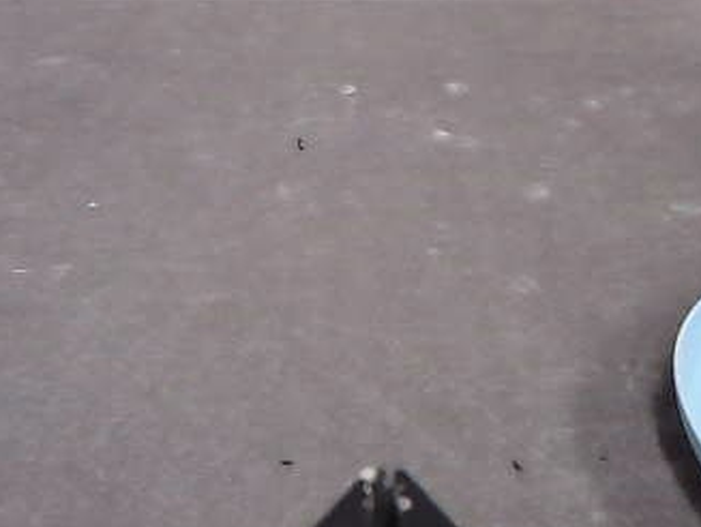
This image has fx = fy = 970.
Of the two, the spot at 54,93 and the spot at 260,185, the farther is the spot at 54,93.
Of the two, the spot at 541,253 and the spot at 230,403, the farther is the spot at 541,253.
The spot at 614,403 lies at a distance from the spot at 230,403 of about 13.2 centimeters.
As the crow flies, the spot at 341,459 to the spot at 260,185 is 20.2 centimeters.
